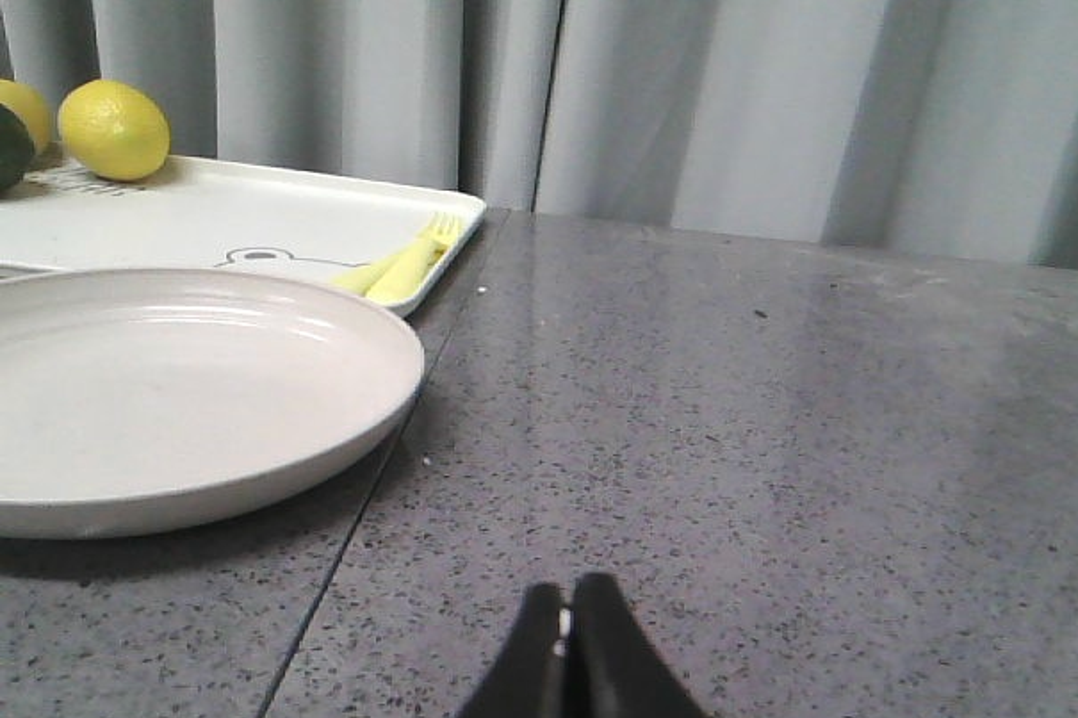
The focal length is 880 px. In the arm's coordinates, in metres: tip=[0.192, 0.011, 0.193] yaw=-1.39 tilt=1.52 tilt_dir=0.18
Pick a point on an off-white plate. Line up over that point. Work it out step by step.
Off-white plate: at (175, 398)
Spot straight below the gripper: below the image
Error right in the image ≈ -0.150 m
Error up in the image ≈ 0.218 m
Image right, in the arm's axes = (cos(yaw), sin(yaw)) = (cos(-1.39), sin(-1.39)) = (0.180, -0.984)
Image up, in the arm's axes = (-sin(yaw), cos(yaw)) = (0.984, 0.180)
Move = error right * image right + error up * image up = -0.150 * (0.180, -0.984) + 0.218 * (0.984, 0.180) = (0.188, 0.187) m
New position = tip + move = (0.192, 0.011) + (0.188, 0.187) = (0.380, 0.198) m
Distance to move = sqrt(0.188^2 + 0.187^2) = 0.265 m
Already lined up (within 0.02 m)? 0.265 >= 0.02, so no
